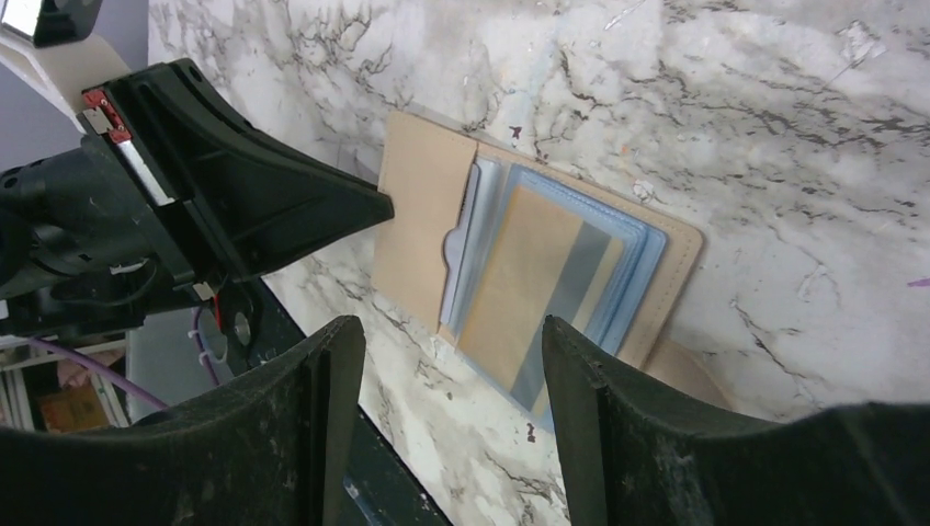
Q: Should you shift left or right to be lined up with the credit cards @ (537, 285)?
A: Right
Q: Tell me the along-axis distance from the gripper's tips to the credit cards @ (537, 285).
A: 4.4 cm
